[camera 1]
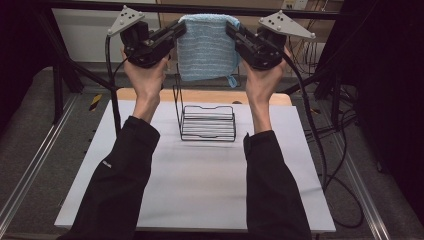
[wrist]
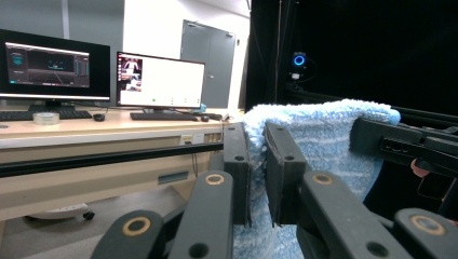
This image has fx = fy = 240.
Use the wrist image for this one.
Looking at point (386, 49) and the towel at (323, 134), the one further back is point (386, 49).
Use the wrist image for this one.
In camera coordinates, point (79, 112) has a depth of 1.37 meters.
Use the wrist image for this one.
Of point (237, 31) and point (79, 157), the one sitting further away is point (237, 31).
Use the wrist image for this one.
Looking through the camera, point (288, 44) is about 1.34 meters away.
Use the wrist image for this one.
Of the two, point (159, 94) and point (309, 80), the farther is point (159, 94).
